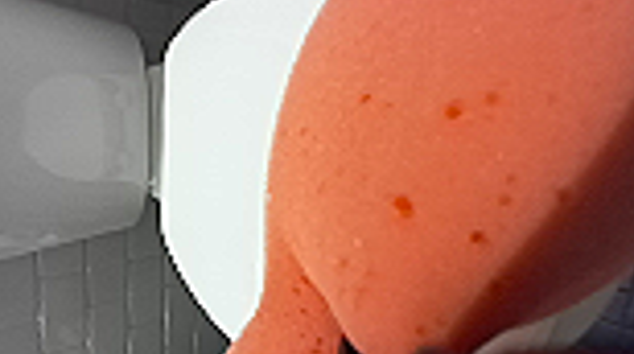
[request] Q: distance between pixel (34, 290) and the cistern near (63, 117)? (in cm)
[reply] 37.6 cm.
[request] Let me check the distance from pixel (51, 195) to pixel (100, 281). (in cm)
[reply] 30.7 cm.
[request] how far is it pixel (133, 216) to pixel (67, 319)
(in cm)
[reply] 29.6 cm.
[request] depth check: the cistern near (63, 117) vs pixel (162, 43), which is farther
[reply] Pixel (162, 43).
